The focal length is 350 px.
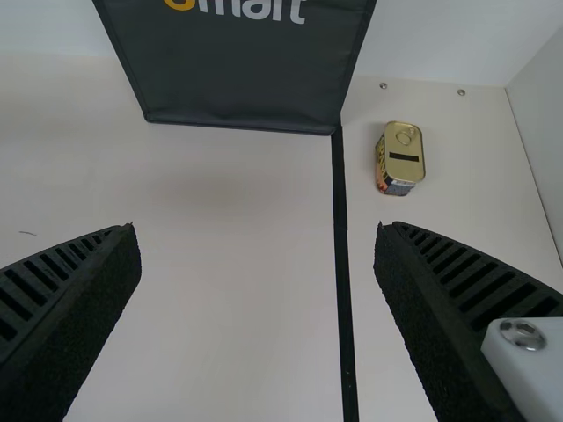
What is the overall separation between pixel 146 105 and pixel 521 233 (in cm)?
57.6

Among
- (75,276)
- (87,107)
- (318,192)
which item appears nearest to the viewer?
(75,276)

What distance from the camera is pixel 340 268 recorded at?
1.479 feet

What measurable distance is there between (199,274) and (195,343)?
0.267 feet

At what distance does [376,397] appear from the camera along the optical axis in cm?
38.8

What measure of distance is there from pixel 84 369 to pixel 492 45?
2.215 ft

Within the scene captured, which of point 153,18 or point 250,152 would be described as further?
point 250,152

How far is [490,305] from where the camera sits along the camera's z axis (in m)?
0.072

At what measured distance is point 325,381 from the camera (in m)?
0.391

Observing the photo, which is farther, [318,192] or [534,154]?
[534,154]

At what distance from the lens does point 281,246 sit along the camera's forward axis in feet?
1.501

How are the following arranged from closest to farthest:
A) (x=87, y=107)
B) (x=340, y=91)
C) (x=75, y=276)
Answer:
(x=75, y=276)
(x=340, y=91)
(x=87, y=107)

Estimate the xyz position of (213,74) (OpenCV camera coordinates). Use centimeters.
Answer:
(-9.0, -17.7, 44.7)

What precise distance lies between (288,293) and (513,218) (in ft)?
1.151

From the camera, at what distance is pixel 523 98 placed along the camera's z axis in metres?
0.573

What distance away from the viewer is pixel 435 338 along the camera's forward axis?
0.240 ft

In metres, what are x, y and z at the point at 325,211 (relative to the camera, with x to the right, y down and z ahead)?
(0.061, 0.001, 0.485)

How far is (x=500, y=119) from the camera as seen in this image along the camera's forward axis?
23.07 inches

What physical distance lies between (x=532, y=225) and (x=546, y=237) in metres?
0.024

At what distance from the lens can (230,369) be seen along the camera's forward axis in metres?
0.389

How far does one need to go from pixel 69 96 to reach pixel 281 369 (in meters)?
0.515

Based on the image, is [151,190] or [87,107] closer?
[151,190]

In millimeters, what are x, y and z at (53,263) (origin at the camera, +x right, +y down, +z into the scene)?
(-59, 13, 88)
